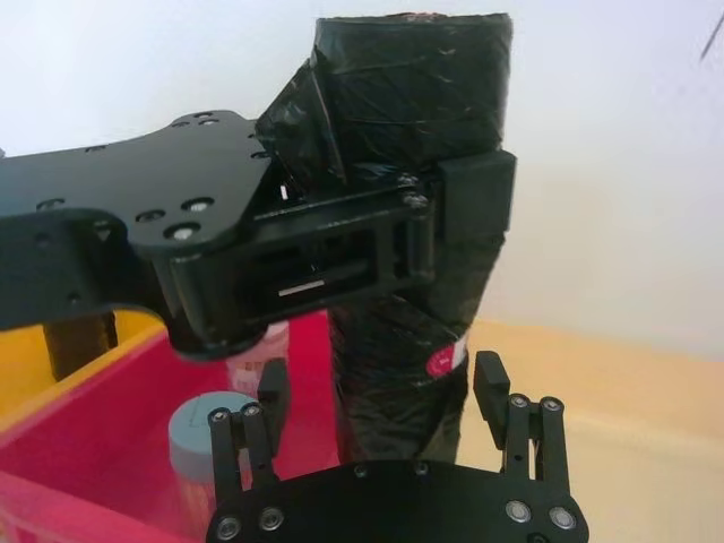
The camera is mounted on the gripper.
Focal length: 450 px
camera range to the point at (279, 192) (centimeters): 11.3
foreground pick, the point at (586, 390) vs the point at (286, 492): point at (286, 492)
estimated depth of the point at (162, 178) (centimeters): 10.8
the point at (561, 34) depth estimate (centimeters): 33.9
depth reading for the point at (82, 283) (centimeters): 10.4
the point at (344, 189) observed depth (centimeters): 10.7
